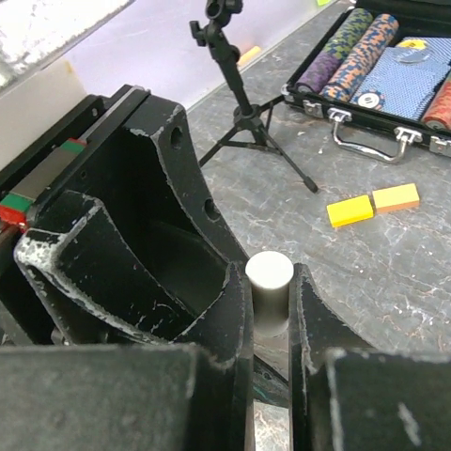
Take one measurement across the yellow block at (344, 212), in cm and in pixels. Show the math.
Real span ≈ 5.2 cm
Edge pixels: (329, 217), (371, 205)
Span in pixels = √((371 - 329)² + (217 - 205)²) = 44 px
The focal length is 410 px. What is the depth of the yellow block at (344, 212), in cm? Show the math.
Distance from the camera = focal length · real span / span in pixels = 410 · 5.2 / 44 = 48.5 cm
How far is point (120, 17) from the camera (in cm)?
58.8
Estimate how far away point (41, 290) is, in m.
0.101
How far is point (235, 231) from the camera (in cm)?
52.0
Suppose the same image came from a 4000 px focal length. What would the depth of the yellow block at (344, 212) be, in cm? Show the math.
Distance from the camera = focal length · real span / span in pixels = 4000 · 5.2 / 44 = 472.7 cm
